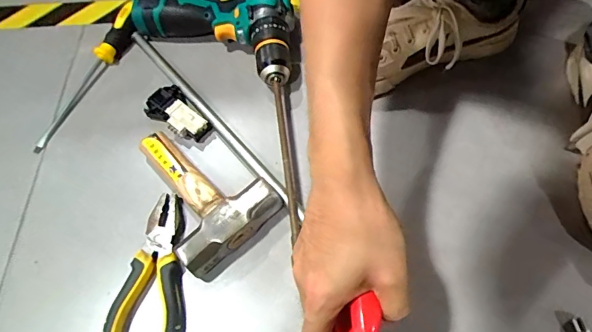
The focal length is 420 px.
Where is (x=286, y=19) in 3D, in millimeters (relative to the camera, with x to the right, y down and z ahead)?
(-12, -180, 519)

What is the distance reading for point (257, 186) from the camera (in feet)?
1.400

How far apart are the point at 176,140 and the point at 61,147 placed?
5.20 inches

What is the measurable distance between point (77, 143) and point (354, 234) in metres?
0.380

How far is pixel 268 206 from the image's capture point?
0.425 m

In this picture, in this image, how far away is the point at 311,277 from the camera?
28.3 cm

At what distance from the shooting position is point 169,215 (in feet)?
1.448

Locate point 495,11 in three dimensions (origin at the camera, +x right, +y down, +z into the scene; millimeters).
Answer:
(225, -174, 475)

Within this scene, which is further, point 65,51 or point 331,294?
point 65,51

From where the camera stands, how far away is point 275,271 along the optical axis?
0.415 m

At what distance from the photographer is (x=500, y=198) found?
1.428 feet

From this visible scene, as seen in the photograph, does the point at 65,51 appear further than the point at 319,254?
Yes

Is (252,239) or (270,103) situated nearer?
(252,239)

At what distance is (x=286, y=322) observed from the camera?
0.391 m

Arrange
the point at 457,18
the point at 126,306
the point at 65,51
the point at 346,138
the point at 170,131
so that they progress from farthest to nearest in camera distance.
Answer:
the point at 65,51 > the point at 170,131 > the point at 457,18 > the point at 126,306 > the point at 346,138

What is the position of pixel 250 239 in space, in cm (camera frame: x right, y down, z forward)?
(-4.6, 7.4, 42.7)

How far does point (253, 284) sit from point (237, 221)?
6.5 cm

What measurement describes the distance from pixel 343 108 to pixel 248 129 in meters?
0.241

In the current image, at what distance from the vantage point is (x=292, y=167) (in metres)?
0.453

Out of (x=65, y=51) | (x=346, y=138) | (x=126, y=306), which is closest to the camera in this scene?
(x=346, y=138)

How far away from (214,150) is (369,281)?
0.921 ft

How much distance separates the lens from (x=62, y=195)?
46.2 cm
